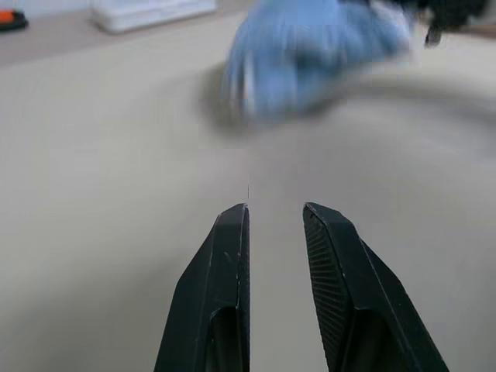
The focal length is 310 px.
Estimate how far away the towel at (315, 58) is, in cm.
25.9
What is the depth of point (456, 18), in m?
0.25
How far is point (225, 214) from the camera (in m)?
0.09
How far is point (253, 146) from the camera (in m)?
0.23
